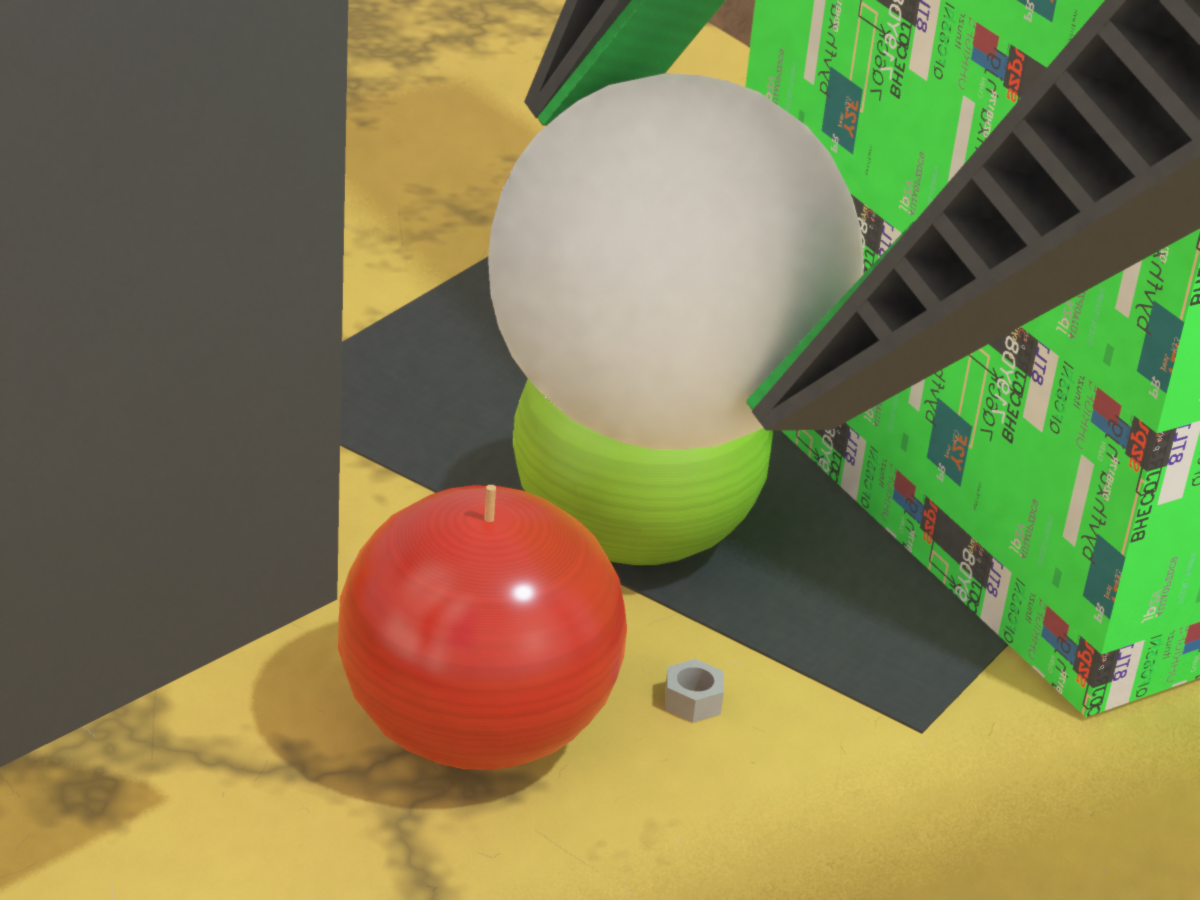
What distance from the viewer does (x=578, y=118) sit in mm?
332

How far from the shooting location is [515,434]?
71.4 cm

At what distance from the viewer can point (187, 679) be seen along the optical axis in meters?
0.668

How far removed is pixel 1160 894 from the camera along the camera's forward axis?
626mm

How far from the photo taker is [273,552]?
0.549 metres

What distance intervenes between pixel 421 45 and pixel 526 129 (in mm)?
89

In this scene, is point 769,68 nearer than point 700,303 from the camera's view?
No

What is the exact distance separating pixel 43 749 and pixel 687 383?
365 mm

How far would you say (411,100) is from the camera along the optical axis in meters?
0.985

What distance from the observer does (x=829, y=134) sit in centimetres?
73.0

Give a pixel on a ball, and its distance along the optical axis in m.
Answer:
[668,256], 0.318 m

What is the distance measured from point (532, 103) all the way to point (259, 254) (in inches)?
6.47

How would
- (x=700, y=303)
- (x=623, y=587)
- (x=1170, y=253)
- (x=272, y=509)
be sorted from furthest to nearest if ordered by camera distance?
(x=623, y=587)
(x=1170, y=253)
(x=272, y=509)
(x=700, y=303)

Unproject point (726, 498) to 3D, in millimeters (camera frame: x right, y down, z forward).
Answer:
(37, 14, 695)

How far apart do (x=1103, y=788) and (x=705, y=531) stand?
0.136 metres

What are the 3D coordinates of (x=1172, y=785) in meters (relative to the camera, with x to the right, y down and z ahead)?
(0.160, 0.094, 0.662)

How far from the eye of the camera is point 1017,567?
2.277ft

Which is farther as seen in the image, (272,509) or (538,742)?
(538,742)
